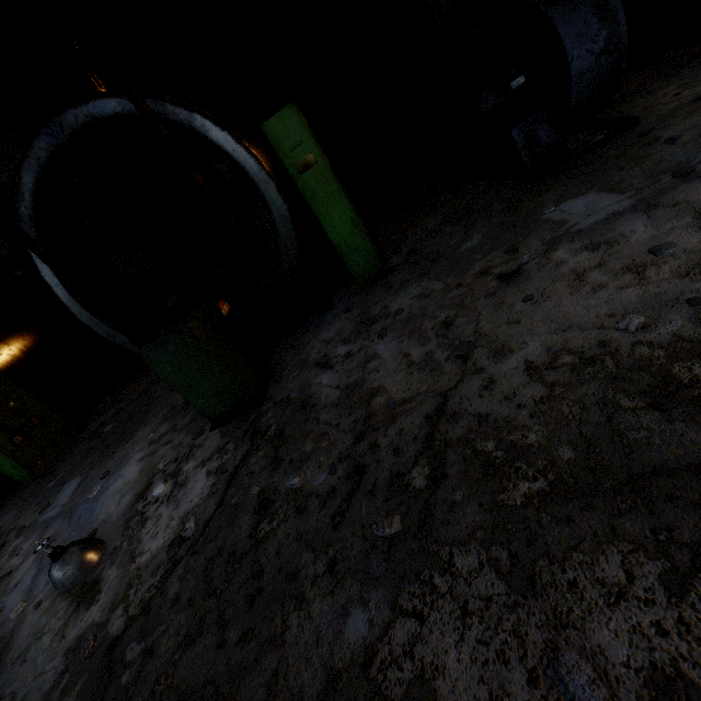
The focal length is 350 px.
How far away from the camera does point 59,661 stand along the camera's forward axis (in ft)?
9.44

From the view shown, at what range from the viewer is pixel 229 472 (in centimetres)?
360

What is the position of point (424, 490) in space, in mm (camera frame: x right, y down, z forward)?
(479, 904, 2270)

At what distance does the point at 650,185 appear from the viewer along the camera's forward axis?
3422mm

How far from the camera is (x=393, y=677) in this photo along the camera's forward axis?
163 centimetres

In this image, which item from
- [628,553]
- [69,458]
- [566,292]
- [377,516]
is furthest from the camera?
[69,458]

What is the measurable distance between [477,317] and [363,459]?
1.71 m

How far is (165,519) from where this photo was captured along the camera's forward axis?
11.7ft

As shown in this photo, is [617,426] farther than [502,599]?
Yes

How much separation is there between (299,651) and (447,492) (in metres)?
1.20

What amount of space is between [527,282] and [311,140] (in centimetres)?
302

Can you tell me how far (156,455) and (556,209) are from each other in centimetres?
598

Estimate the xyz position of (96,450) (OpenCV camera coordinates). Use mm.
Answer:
(-4598, 1817, 6355)

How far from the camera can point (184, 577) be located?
9.27 feet

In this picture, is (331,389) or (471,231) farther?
(471,231)

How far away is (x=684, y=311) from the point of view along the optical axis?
7.32ft

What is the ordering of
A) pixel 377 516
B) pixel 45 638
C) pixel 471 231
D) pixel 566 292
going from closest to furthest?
pixel 377 516 < pixel 566 292 < pixel 45 638 < pixel 471 231

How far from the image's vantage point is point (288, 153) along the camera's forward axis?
4.32 metres

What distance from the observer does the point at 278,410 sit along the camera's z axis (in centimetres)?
400

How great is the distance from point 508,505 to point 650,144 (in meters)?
4.61

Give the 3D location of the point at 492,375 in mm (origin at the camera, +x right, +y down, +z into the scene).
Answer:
(1088, 189, 2689)

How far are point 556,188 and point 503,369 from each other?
10.3 feet

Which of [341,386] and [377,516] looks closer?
[377,516]
